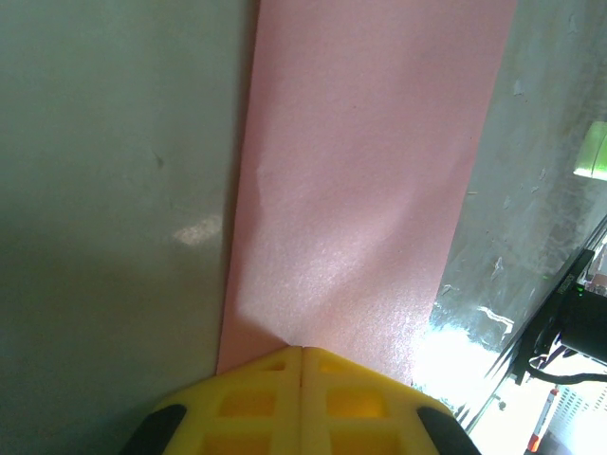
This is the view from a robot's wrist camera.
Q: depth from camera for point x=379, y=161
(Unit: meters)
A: 0.091m.
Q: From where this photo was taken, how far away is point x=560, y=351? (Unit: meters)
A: 0.401m.
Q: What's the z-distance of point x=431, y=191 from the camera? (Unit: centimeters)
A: 11.5cm.
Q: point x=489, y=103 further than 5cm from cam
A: Yep.
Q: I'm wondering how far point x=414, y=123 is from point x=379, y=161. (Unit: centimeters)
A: 1.6cm.
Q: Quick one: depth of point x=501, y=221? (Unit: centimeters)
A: 17.4cm.
